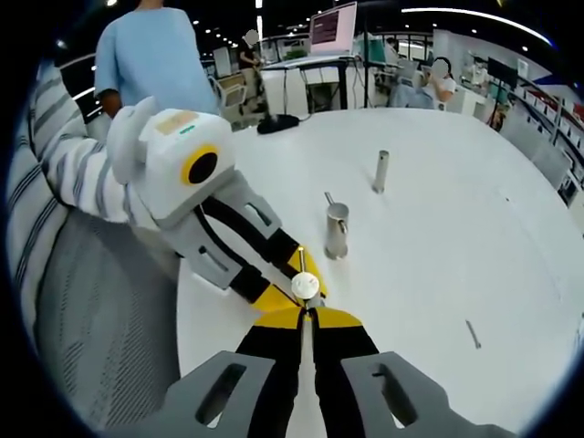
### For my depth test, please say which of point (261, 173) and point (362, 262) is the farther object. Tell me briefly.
Point (261, 173), by depth.

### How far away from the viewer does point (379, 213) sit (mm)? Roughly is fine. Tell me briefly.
237 millimeters from the camera.

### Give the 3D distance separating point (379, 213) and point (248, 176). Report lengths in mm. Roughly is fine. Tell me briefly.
Somewhere around 222 millimeters.

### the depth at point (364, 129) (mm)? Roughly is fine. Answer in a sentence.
Point (364, 129) sits about 407 millimeters away.

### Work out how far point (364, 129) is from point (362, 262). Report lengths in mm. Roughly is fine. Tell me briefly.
Around 350 millimeters, point to point.

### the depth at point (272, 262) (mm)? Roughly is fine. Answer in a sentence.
Point (272, 262) sits about 153 millimeters away.

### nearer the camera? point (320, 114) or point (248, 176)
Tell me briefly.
point (248, 176)

